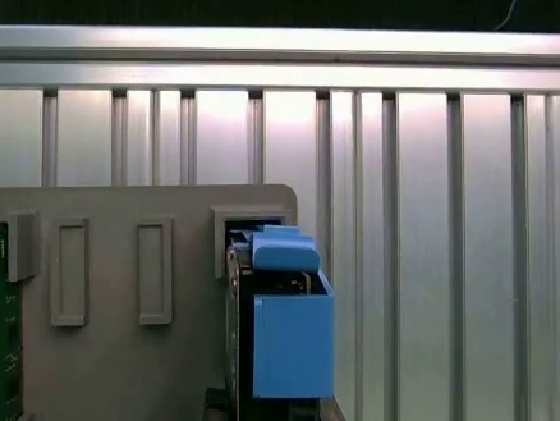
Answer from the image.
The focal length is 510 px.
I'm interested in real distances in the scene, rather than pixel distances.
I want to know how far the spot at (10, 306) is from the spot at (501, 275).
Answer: 28.2 centimetres
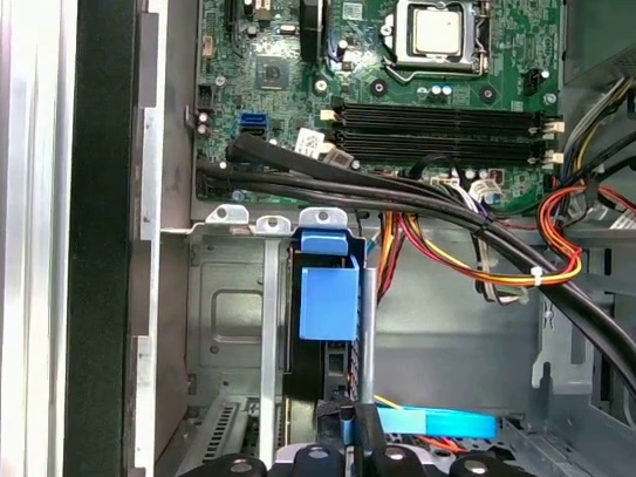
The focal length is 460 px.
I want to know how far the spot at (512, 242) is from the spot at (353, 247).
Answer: 11.3 centimetres
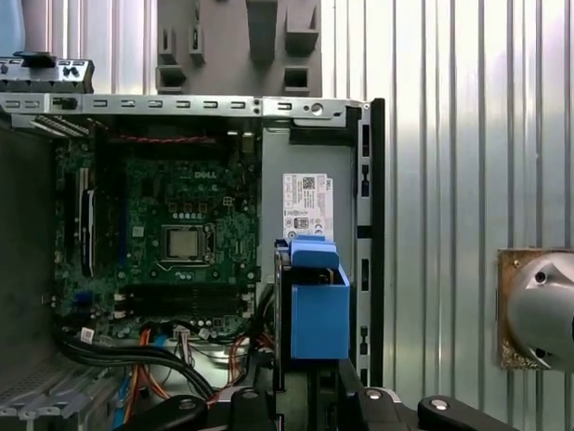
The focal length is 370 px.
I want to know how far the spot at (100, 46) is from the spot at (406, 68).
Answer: 39.3 centimetres
